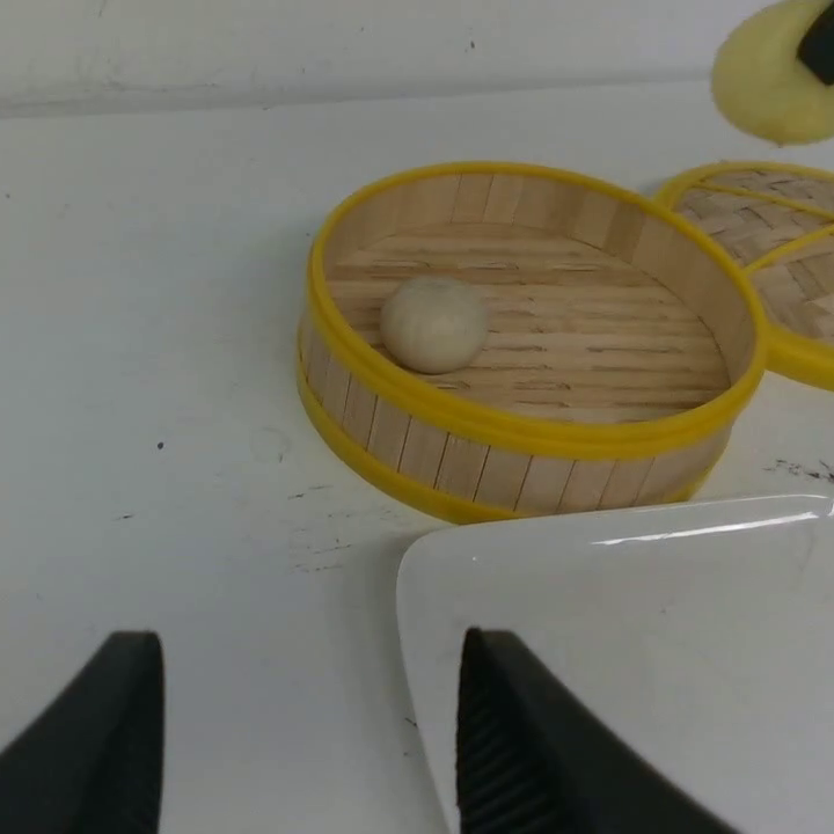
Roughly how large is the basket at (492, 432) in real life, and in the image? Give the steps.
Real size ≈ 22.2 cm
Opposite edges: (299, 342), (759, 342)
Size in the image = 759 - 299 = 460 px
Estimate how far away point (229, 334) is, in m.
0.572
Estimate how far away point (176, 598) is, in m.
0.444
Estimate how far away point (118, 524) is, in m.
0.471
